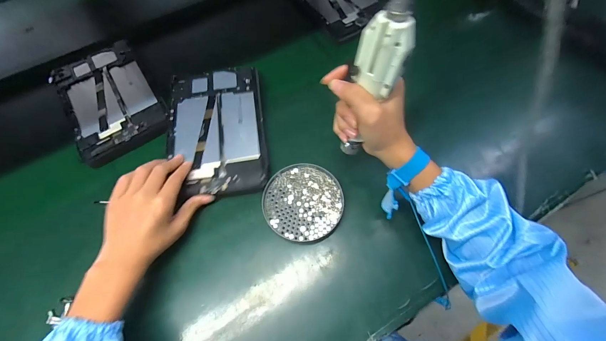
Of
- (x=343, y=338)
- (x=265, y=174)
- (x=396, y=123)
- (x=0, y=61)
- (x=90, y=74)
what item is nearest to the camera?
(x=396, y=123)

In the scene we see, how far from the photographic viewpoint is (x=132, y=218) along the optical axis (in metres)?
0.328

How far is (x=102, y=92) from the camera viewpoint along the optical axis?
49.6 cm

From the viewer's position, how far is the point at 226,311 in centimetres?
34.9

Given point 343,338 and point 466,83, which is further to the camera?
point 466,83

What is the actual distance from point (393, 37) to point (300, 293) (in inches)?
12.09

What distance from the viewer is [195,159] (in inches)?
16.25

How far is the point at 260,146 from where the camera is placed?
41.7 centimetres

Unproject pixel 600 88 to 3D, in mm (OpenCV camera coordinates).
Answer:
(561, -154, 508)

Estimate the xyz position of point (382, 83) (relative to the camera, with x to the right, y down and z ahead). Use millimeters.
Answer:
(77, -84, 262)

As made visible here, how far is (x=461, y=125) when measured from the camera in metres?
0.632

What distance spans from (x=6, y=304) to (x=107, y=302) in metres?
0.350

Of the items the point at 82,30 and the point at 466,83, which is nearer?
the point at 466,83

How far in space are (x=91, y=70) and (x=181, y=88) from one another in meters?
0.203

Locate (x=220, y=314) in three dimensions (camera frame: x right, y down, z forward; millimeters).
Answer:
(-107, 185, 348)

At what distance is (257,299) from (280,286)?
0.109 ft

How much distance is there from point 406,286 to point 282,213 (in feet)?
0.617

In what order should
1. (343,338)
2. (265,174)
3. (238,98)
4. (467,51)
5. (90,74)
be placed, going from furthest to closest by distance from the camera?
(467,51), (90,74), (238,98), (265,174), (343,338)

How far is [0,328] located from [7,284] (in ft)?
0.226

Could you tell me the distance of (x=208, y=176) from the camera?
0.397 m

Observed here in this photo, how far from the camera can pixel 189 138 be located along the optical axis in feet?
1.408

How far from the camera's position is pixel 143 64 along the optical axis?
0.526 metres

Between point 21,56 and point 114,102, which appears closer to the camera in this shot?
point 114,102
